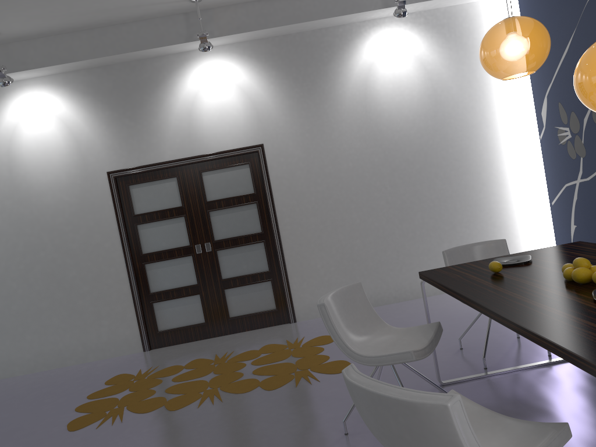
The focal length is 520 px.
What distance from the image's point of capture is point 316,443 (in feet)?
9.85

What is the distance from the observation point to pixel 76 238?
226 inches

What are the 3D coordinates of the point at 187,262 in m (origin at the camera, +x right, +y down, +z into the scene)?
(-1.25, 0.44, 5.85)

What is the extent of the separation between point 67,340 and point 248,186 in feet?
8.74

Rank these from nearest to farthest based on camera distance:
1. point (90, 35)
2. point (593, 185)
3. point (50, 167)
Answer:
1. point (593, 185)
2. point (90, 35)
3. point (50, 167)

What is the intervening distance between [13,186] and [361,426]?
465cm

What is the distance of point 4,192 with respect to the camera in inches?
224

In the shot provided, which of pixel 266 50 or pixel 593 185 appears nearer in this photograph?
pixel 593 185

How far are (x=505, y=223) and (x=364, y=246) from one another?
1.65 meters

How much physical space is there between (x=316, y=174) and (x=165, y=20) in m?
2.28

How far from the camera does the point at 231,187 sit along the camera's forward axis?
5.82 metres

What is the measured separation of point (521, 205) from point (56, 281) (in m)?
5.33

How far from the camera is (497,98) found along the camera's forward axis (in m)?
5.87

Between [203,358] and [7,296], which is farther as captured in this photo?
[7,296]

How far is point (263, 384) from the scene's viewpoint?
4105mm

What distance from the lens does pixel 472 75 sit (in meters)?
5.84

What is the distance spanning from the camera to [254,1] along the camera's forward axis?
5.40 metres

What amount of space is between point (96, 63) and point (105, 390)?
3.37 m

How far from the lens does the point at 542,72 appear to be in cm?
531

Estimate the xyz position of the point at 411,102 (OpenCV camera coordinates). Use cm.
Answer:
(129, -137, 583)

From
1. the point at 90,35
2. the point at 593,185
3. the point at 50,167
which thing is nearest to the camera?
the point at 593,185

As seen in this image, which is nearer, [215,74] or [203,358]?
[203,358]

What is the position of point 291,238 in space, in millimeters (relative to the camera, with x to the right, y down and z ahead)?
(-76, 175, 5849)
